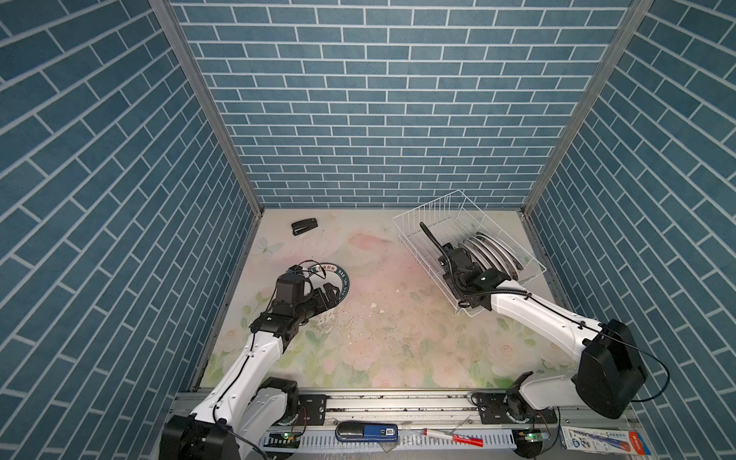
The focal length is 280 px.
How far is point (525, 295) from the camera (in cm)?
54.6
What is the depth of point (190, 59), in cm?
79.3
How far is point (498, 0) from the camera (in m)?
0.713
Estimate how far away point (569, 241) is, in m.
1.000
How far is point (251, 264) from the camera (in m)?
1.070
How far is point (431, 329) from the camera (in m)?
0.901
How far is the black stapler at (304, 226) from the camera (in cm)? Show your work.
Real size ≈ 11.0 cm
Endpoints: (291, 230), (318, 221)
Size in pixels = √((318 - 291)² + (230 - 221)²) = 28 px
Distance from the camera = focal length · real size / size in pixels = 280 · 11.0 / 28 = 110.0 cm
